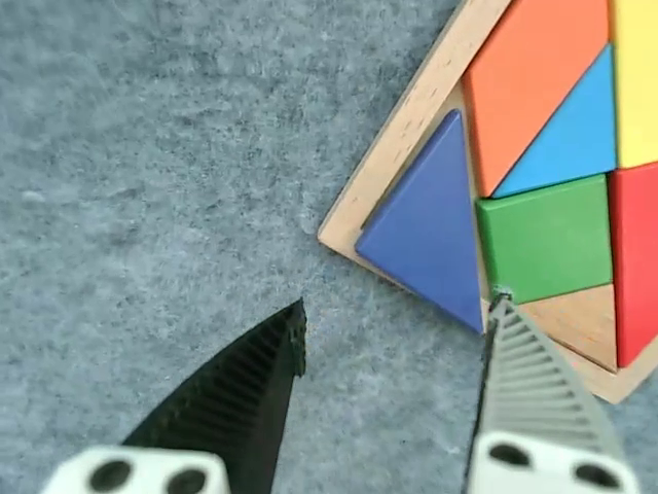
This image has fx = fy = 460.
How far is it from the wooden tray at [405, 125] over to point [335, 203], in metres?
About 0.030m
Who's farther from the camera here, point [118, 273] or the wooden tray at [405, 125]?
Point [118, 273]
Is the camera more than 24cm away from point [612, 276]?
No
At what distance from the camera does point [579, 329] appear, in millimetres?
About 149mm
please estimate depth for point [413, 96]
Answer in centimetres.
About 12.7cm
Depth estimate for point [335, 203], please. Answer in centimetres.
About 14.0cm
